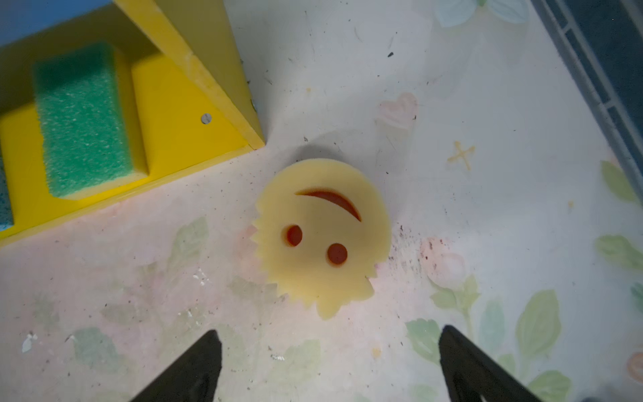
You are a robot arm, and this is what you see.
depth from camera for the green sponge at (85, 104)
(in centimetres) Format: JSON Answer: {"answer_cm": 18.9}
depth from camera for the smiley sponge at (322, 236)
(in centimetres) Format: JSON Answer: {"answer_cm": 16.3}
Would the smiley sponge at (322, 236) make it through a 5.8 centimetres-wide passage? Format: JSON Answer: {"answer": false}
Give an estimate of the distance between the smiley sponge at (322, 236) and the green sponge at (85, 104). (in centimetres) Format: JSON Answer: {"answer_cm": 22.4}
